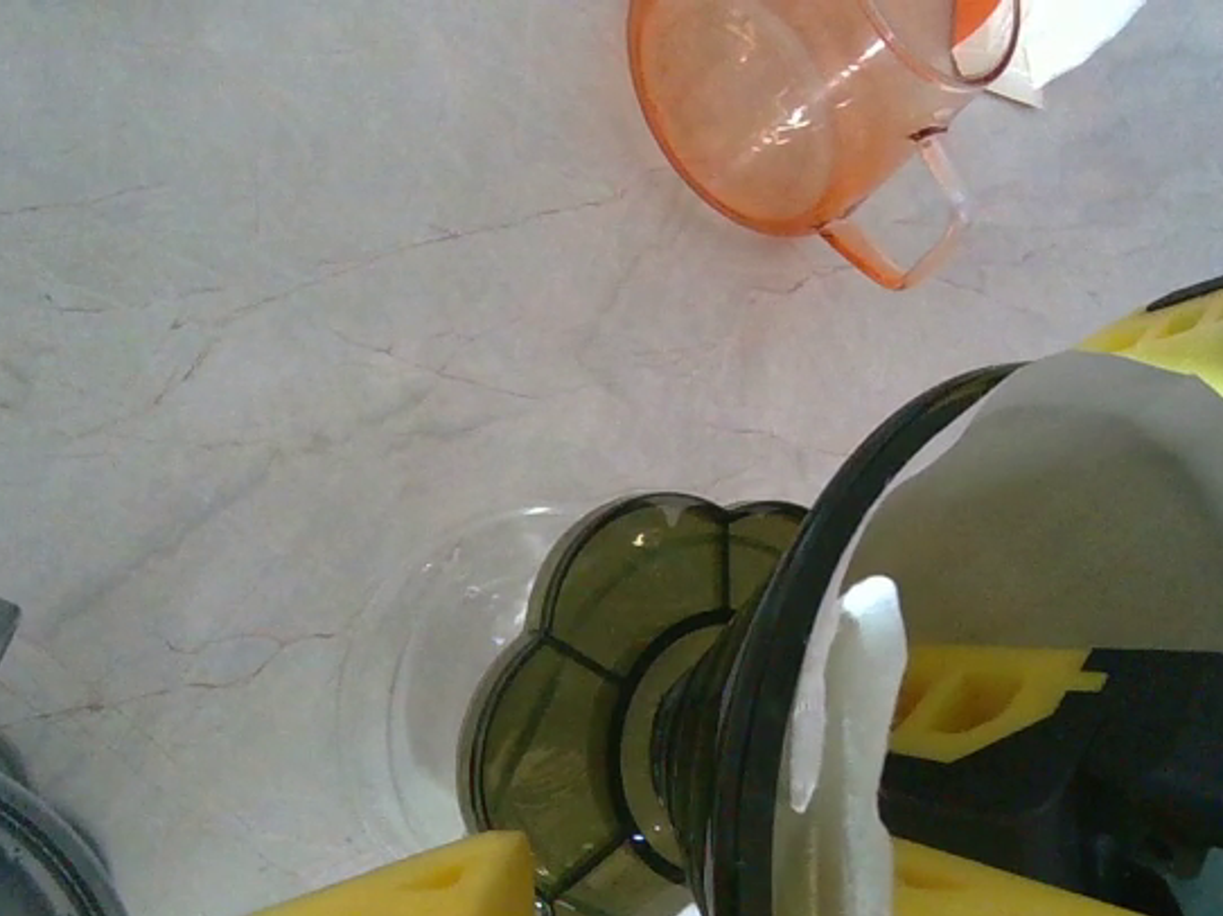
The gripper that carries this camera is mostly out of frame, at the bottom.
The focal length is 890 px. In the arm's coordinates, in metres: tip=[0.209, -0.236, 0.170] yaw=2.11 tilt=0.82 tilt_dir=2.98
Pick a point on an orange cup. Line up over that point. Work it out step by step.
Orange cup: pixel (784, 107)
Spot straight below the gripper: (680, 879)
Error right in the image ≈ 0.144 m
Error up in the image ≈ 0.221 m
Image right, in the arm's axes = (cos(yaw), sin(yaw)) = (cos(2.11), sin(2.11)) = (-0.513, 0.858)
Image up, in the arm's axes = (-sin(yaw), cos(yaw)) = (-0.858, -0.513)
Move = error right · image right + error up · image up = 0.144 · (-0.513, 0.858) + 0.221 · (-0.858, -0.513) = (-0.263, 0.010) m
New position = tip + move = (0.209, -0.236) + (-0.263, 0.010) = (-0.054, -0.226) m
Length of the move = √((-0.263)² + 0.010²) = 0.263 m
Lined up before moving (within 0.02 m)? 0.263 ≥ 0.02, so no
